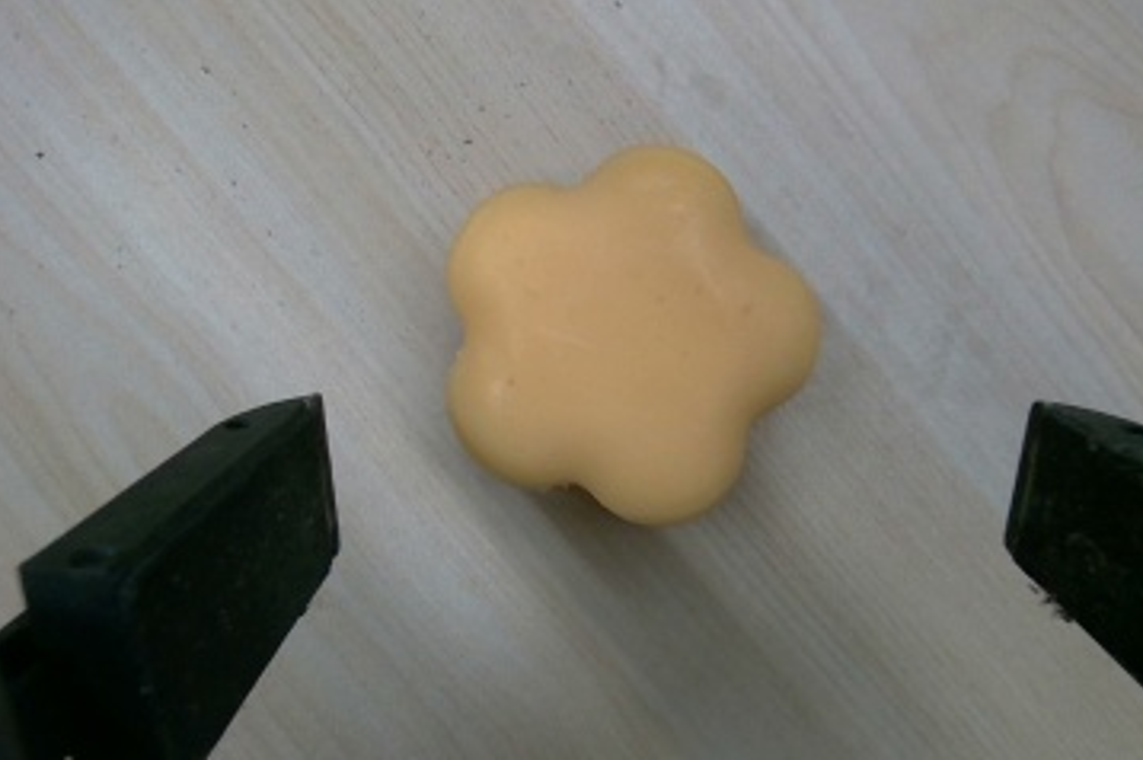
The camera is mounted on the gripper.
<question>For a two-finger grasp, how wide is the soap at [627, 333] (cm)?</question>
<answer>5.7 cm wide.</answer>
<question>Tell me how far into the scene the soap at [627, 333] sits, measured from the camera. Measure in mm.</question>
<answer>Its depth is about 110 mm.</answer>
